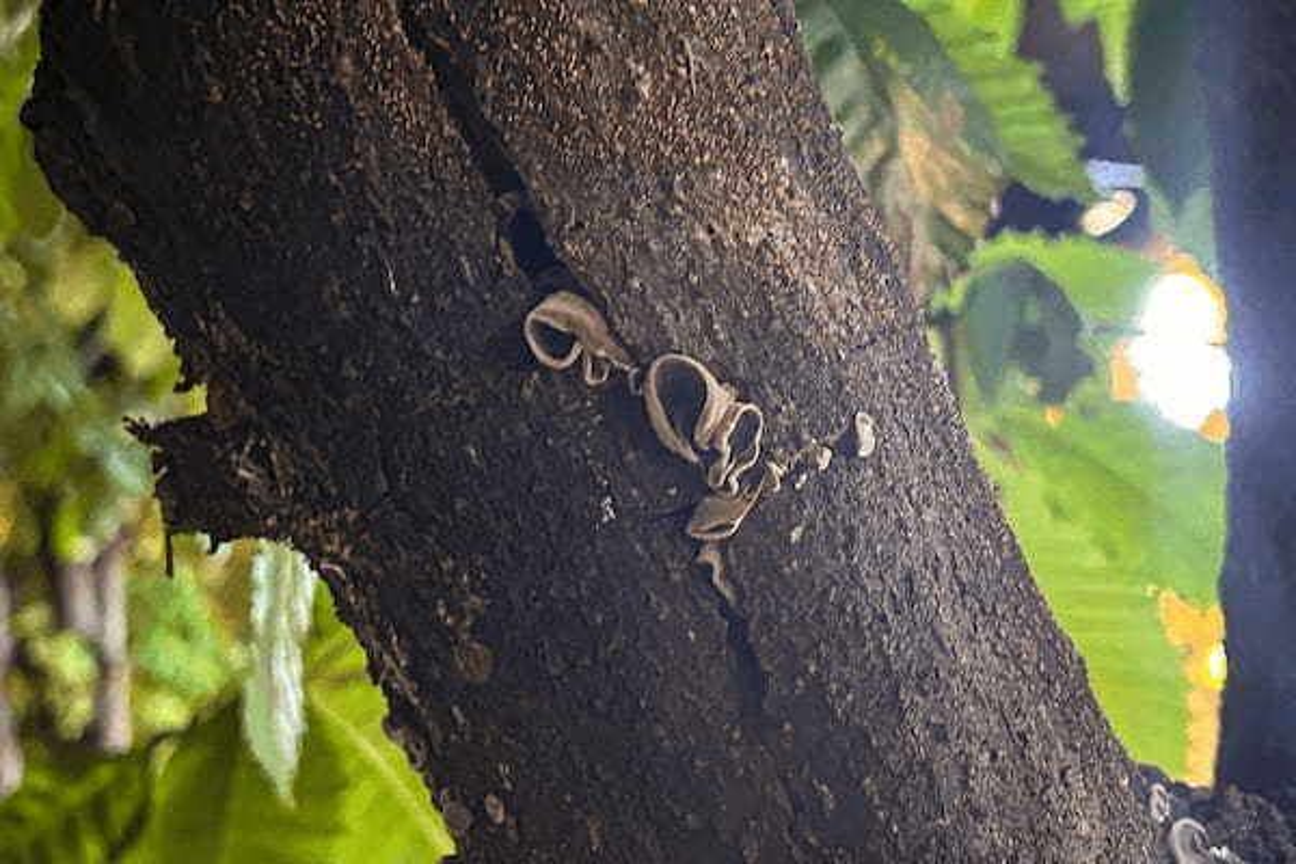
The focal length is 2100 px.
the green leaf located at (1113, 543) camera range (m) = 0.928
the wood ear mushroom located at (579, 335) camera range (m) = 0.518
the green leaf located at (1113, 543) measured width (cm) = 8.7
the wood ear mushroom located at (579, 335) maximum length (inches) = 1.1
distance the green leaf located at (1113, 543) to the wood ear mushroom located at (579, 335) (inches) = 18.6
